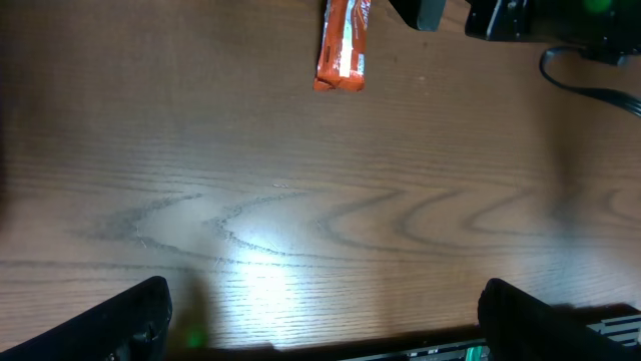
Sideways adjustment for the orange packet?
Answer:
Right 0.018 metres
Determine the vertical component, in the gripper camera image, of the orange packet's offset from the gripper's pointing line.
a. up 0.040 metres
b. down 0.040 metres
Answer:
a
Would a 0.19 metres advance of the TCP along its approach vector fall short of the orange packet?
a. Yes
b. No
Answer:
a
